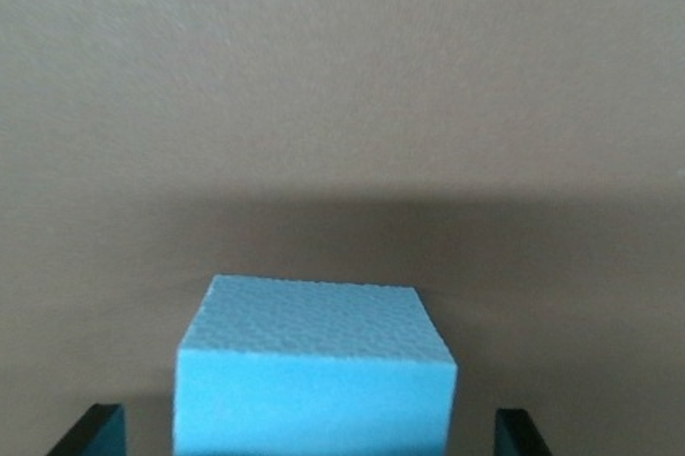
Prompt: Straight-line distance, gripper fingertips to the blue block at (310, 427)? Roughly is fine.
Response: 4 cm.

